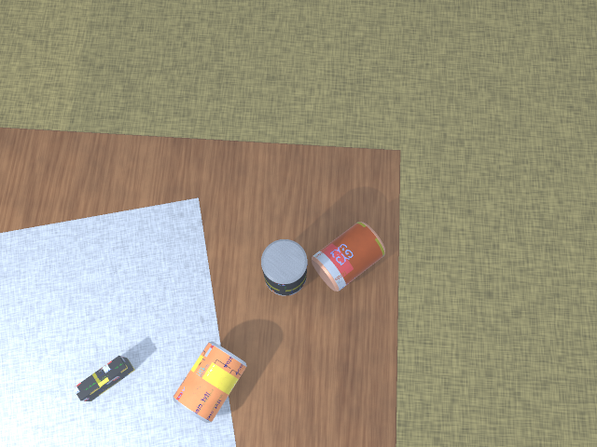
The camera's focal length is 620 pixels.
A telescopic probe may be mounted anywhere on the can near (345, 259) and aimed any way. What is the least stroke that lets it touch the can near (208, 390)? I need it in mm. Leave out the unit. 191
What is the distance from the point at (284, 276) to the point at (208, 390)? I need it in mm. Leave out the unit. 214
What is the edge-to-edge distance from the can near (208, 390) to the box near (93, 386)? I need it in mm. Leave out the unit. 86
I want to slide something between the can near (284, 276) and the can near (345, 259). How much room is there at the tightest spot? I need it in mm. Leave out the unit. 11
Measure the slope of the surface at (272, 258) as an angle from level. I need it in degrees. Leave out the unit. 0
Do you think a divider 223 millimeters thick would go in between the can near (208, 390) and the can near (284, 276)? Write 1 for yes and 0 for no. 0
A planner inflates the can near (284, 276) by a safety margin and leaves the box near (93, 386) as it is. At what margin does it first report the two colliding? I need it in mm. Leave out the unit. 263
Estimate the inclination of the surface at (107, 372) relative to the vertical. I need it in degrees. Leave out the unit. 89
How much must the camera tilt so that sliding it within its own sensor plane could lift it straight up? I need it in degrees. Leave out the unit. 73
